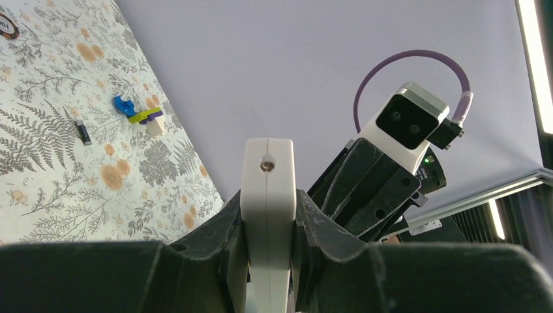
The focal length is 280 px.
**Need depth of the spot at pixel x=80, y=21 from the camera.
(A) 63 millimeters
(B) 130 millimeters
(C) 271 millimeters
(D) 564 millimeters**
(D)

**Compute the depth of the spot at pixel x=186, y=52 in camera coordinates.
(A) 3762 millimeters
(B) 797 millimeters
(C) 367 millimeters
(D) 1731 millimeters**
(B)

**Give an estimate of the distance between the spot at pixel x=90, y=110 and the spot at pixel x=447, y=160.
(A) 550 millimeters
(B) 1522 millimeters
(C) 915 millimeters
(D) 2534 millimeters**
(C)

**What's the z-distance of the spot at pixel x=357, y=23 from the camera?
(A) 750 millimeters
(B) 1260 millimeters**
(A)

